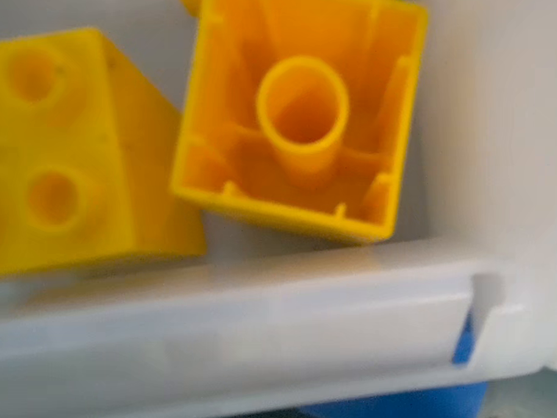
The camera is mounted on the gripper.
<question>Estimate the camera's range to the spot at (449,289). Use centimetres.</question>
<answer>Approximately 5.6 cm.</answer>
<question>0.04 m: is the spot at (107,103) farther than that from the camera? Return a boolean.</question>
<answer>True</answer>
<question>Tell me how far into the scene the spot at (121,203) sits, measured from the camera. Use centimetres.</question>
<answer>Approximately 6.7 cm.</answer>
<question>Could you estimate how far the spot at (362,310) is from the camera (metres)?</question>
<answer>Approximately 0.058 m.</answer>
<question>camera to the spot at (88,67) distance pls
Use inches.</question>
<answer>Approximately 2.7 in.</answer>
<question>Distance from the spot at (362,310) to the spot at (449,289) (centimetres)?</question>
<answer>Approximately 1.3 cm.</answer>
